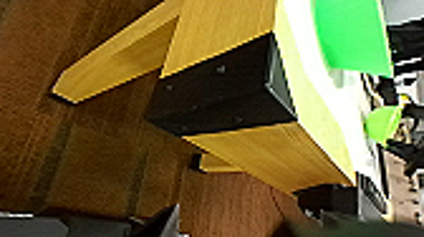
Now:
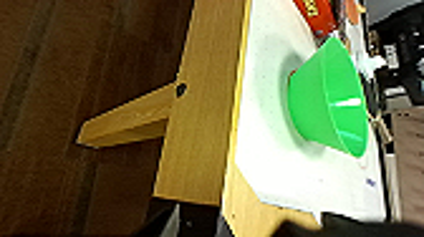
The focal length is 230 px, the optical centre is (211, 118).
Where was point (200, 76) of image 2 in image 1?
out of view
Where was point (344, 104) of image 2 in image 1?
hidden
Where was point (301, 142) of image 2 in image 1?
[326, 63]
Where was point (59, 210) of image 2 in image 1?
[20, 168]
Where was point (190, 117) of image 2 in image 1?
out of view
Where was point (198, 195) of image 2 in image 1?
[232, 43]
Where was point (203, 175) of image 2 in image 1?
[239, 22]
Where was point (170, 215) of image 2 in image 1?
on the gripper
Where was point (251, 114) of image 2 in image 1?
out of view
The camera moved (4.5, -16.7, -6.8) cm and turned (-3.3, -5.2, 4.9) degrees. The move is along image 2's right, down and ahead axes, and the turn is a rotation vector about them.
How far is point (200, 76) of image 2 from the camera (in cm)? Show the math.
In image 1: out of view, so can't triangulate
Depth by eye ≈ 34.6 cm
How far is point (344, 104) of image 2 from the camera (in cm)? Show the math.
In image 1: hidden, so can't triangulate
Depth by eye ≈ 47.1 cm
